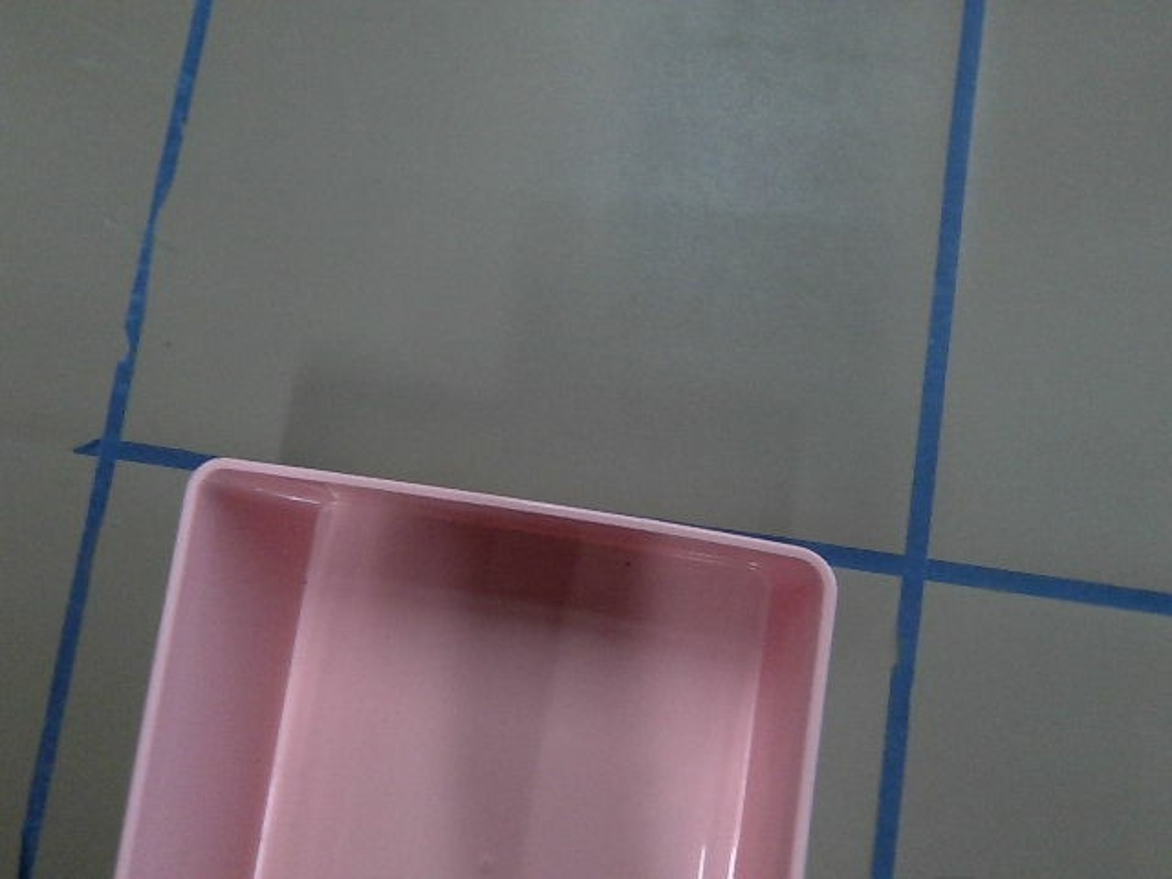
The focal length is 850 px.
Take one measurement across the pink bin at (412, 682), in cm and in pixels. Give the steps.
Actual span ≈ 24.5 cm
Edge pixels: (154, 666), (814, 745)
Span in the image = √((814 − 154)² + (745 − 666)²) = 665 px
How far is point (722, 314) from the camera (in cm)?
41.9
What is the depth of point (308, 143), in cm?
45.0
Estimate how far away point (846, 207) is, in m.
0.420
